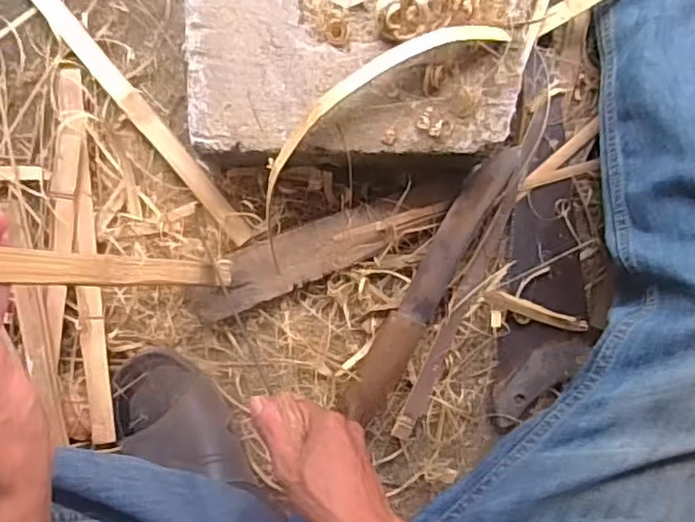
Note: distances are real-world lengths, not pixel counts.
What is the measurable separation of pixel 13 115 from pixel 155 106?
0.127m

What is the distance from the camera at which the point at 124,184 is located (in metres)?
0.600

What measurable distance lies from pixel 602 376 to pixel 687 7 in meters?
0.336

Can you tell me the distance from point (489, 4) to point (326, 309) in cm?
30.8

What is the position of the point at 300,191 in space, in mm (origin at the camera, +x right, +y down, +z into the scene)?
(-43, -64, 602)

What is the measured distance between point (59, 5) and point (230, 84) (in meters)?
0.196

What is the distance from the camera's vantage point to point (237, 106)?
53.1cm

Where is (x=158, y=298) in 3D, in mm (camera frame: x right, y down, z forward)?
(-181, 39, 601)

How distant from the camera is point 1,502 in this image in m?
0.286

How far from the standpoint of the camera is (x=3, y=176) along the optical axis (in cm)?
58.6

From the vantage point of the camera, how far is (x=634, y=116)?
538 millimetres

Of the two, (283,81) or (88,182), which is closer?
(283,81)

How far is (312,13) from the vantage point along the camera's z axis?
1.766ft

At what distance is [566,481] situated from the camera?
0.415 meters

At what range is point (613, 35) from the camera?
23.44 inches

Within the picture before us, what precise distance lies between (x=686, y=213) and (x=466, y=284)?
20.5 cm

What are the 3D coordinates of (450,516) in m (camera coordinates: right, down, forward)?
(0.077, 0.190, 0.440)

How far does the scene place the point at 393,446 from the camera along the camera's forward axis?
0.626 meters

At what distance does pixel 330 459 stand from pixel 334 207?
0.852ft

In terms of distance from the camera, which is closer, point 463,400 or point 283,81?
point 283,81
